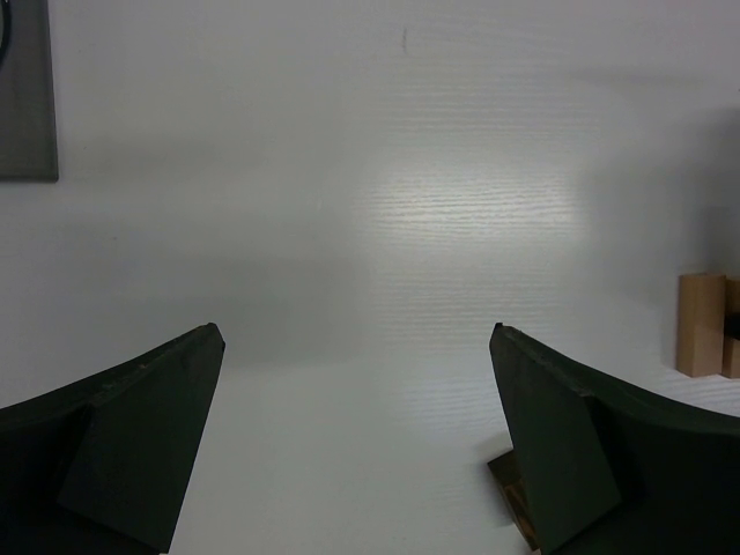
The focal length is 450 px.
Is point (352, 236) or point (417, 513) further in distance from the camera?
point (417, 513)

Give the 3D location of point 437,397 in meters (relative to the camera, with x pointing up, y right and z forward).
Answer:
(-0.083, 0.044, 0.316)

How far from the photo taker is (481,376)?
12.54 inches

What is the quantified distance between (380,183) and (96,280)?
0.184 metres

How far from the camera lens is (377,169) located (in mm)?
284

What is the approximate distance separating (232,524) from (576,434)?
29.8 centimetres

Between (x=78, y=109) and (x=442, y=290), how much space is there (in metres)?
0.244

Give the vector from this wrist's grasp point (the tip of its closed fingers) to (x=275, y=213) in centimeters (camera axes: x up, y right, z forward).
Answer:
(5.9, -5.4, 13.1)

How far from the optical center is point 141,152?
26.4 centimetres

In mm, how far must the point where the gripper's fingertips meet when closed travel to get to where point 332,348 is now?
155

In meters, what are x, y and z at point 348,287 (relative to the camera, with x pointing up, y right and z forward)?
(-0.006, -0.017, 0.294)

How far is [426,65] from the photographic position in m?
0.277

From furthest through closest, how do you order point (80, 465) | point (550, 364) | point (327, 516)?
point (327, 516), point (550, 364), point (80, 465)

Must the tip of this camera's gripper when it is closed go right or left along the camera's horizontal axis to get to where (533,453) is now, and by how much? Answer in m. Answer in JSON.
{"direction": "right", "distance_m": 0.046}

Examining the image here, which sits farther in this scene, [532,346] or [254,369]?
[254,369]

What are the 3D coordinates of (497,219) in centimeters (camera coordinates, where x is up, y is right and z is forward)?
(3.9, 8.2, 30.0)

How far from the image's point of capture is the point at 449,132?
28.6 cm

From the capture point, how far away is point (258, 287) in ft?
0.940

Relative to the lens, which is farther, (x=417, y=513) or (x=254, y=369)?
(x=417, y=513)

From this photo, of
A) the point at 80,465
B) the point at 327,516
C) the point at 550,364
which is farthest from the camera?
the point at 327,516

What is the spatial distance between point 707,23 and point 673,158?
87 millimetres

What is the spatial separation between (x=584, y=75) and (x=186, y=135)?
0.253m

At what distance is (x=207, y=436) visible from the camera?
0.979ft

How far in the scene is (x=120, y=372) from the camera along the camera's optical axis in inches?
3.95

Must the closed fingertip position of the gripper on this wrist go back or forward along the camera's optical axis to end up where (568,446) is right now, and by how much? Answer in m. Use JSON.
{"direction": "back", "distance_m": 0.059}

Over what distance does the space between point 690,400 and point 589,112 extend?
0.234m

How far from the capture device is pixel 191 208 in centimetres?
27.3
